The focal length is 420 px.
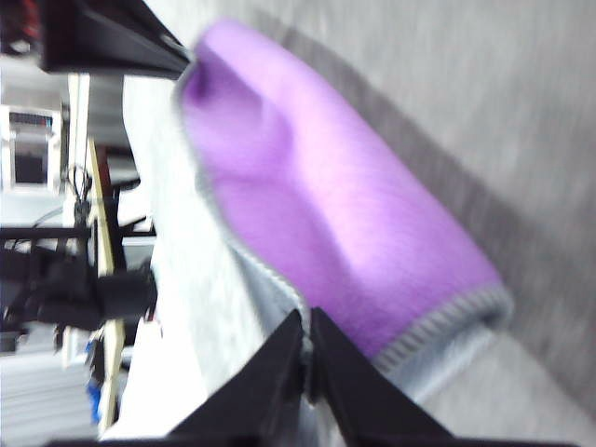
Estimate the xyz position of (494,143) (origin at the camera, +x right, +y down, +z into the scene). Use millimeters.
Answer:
(56, -23, 126)

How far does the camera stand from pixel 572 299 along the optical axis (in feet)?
0.351

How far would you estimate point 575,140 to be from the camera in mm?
107

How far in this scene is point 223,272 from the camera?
12.56 inches

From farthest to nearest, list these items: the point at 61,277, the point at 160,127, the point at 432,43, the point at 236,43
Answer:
the point at 160,127, the point at 61,277, the point at 236,43, the point at 432,43

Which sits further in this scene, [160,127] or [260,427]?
[160,127]

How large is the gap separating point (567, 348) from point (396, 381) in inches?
1.87

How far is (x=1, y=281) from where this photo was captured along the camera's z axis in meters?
0.420

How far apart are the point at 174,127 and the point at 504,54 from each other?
37.6cm

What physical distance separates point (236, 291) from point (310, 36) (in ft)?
0.571

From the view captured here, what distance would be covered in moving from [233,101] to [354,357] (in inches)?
6.86

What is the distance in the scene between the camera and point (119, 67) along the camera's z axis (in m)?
0.234

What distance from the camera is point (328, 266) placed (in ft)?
0.499

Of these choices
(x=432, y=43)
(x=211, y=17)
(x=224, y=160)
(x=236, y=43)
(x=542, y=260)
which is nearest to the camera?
(x=542, y=260)

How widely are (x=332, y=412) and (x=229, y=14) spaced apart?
12.05 inches

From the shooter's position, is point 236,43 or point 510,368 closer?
point 510,368

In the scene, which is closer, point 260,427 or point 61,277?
point 260,427

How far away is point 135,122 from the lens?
63.9 centimetres

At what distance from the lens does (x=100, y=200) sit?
1.125 m

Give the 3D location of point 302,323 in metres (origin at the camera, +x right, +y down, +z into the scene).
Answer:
(-0.001, 0.027, 0.114)

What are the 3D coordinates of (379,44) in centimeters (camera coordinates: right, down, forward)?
(2.9, -7.2, 17.0)

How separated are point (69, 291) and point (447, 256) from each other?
1.463 ft

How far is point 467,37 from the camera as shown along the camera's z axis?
0.135 metres
